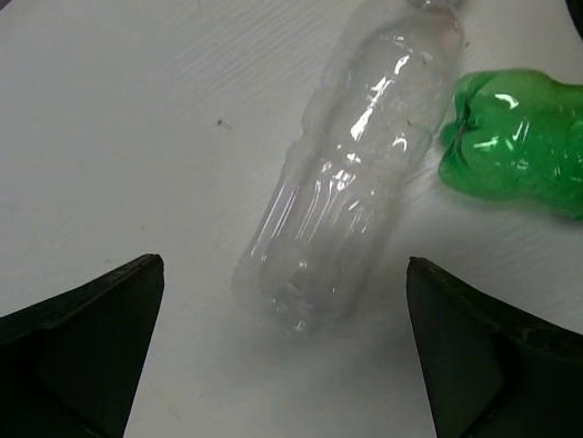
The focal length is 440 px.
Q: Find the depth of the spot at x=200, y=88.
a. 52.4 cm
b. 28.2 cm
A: b
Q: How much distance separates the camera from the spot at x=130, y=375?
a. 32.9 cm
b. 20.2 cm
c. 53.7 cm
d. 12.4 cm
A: d
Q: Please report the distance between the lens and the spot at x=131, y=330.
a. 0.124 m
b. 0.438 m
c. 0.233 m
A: a
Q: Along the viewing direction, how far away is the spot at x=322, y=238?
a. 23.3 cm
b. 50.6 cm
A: a
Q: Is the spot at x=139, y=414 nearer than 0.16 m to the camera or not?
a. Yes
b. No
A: b
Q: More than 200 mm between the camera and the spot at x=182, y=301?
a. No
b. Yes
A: b
